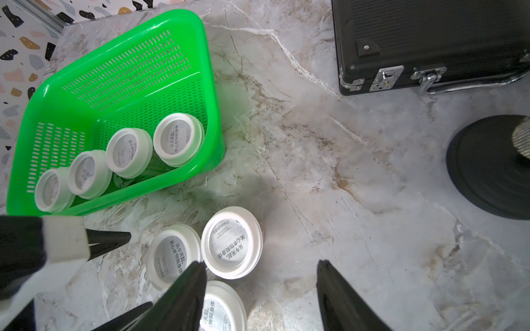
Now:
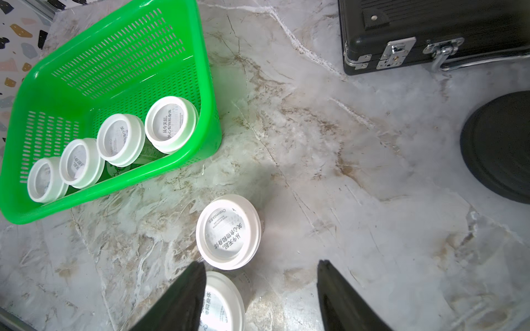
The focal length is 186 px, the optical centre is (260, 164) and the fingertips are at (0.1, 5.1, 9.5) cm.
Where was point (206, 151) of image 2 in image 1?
[211, 164]
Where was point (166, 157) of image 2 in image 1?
[173, 171]
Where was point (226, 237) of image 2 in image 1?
[229, 247]
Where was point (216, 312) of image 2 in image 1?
[219, 321]
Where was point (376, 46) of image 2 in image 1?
[369, 71]
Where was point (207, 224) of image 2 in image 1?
[211, 235]
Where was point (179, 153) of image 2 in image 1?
[186, 167]
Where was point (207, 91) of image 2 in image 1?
[213, 109]
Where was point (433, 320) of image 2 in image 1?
[425, 328]
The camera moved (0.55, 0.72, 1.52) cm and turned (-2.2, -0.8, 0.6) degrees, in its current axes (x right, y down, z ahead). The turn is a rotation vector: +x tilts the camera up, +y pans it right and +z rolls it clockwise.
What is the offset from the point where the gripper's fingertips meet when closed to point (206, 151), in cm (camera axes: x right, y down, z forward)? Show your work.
Same point in image 1: (211, 164)
Lens distortion: small
With the camera's turn undone = (211, 164) rotated by (2.2, 0.8, -0.6) degrees = (214, 157)
Shift in x = 214 - 206 = 8 px, too small to triangulate
Estimated depth ~ 25.9 cm
Right of the camera = (x - centre x) * depth / focal length = (206 - 260) * 25.9 / 186 = -7.5 cm
Down from the camera = (y - centre y) * depth / focal length = (151 - 164) * 25.9 / 186 = -1.8 cm
Offset = (right, down, depth) - fingertips = (-7.5, -1.8, 25.9) - (0.1, 5.1, 9.5) = (-7.6, -6.9, 16.4) cm
If I closed now, would that point be between the fingertips? no
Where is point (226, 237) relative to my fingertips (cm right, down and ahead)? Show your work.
Same point in image 1: (229, 247)
Lens distortion: small
With the camera's turn undone = (229, 247) rotated by (2.2, 0.8, -0.6) degrees = (233, 239)
Shift in x = 233 - 226 = 7 px, too small to triangulate
Estimated depth ~ 20.1 cm
Right of the camera ~ -3.7 cm
Down from the camera ~ 7.3 cm
Offset = (right, down, depth) - fingertips = (-3.7, 7.3, 20.1) - (0.1, 5.1, 9.5) = (-3.8, 2.2, 10.6) cm
If I closed now, would that point be between the fingertips? no
